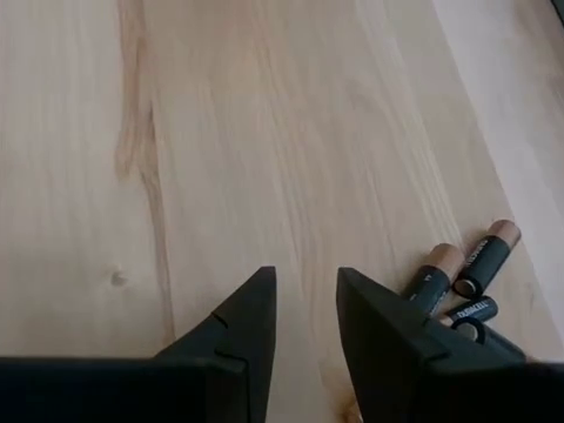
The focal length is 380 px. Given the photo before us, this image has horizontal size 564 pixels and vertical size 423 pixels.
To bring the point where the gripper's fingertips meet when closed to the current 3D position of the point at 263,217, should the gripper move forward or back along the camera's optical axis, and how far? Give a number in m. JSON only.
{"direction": "forward", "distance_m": 0.027}

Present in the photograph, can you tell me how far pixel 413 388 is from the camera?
6.2 cm

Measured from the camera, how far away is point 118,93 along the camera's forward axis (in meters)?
0.13

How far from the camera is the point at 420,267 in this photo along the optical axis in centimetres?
15.6

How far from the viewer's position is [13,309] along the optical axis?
0.09 metres

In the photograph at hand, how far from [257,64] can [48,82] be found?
8.0 cm

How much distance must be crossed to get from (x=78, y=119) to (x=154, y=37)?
4.7 centimetres

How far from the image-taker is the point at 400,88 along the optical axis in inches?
7.92

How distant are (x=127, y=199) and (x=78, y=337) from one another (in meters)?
0.04

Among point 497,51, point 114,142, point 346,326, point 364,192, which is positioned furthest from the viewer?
point 497,51

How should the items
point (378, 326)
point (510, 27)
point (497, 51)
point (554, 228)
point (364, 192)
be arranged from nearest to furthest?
point (378, 326)
point (364, 192)
point (554, 228)
point (497, 51)
point (510, 27)

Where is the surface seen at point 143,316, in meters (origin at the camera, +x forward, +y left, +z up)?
(0.107, 0.039, -0.030)

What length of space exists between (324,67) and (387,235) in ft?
0.27

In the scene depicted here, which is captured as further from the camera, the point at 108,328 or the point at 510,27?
the point at 510,27

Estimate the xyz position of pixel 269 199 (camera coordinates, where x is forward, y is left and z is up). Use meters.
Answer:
(0.140, 0.005, 0.005)

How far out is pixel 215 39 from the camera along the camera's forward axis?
0.509ft

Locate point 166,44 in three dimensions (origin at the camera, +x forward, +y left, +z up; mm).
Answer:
(143, 44, 63)

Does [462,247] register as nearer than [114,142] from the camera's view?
No

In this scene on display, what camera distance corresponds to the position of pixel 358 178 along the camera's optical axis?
16.5 cm

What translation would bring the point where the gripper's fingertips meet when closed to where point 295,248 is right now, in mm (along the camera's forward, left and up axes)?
(29, 3, 6)

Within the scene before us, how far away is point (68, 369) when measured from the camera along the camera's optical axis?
3.4 cm

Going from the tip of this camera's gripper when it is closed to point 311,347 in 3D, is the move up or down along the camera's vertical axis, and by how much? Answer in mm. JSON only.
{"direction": "down", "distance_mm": 26}

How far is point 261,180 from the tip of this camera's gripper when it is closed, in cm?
4.7

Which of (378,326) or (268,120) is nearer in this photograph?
(378,326)

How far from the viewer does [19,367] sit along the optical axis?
3.4cm

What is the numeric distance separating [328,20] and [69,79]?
0.423 feet

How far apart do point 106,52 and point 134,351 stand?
0.328ft
